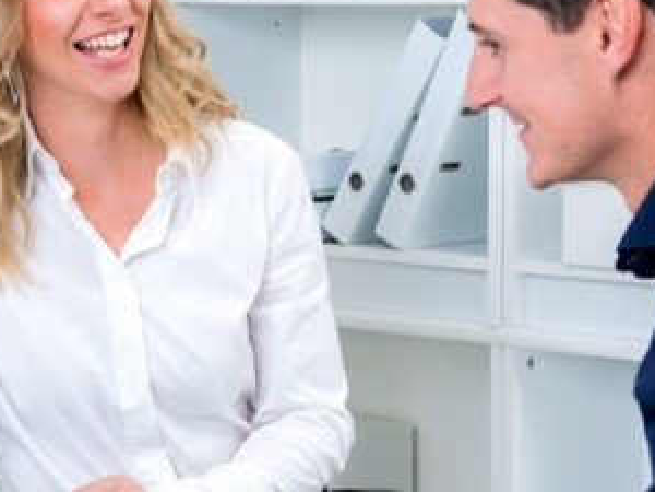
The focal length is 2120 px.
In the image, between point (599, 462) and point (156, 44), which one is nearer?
point (156, 44)

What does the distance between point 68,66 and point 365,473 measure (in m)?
1.26

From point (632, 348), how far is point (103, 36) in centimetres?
86

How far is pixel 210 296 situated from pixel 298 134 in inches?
47.4

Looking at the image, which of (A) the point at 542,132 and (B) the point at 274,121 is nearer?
(A) the point at 542,132

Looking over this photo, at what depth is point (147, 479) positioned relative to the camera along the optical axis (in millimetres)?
2350

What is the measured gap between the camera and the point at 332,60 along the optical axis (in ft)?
11.5

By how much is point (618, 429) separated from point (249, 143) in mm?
887

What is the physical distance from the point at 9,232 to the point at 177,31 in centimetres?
32

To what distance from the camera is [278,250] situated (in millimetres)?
2418

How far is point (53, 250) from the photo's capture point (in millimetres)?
2377

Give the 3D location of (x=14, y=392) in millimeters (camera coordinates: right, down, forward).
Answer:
(-352, 165, 2363)

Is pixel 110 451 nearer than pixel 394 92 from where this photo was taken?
Yes

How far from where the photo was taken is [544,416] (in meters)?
3.00

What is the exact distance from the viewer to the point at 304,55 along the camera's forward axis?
11.7 feet

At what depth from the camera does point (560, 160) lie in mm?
1511

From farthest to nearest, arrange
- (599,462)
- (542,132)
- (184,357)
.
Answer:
(599,462), (184,357), (542,132)

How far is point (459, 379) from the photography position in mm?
3467

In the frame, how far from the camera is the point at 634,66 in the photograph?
1.47 meters

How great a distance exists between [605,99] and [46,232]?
1.04 m

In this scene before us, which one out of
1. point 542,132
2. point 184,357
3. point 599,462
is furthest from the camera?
point 599,462

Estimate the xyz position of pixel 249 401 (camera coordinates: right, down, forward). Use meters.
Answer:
(-0.09, 0.18, 2.44)

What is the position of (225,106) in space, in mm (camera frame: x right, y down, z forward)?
(-119, -164, 2484)
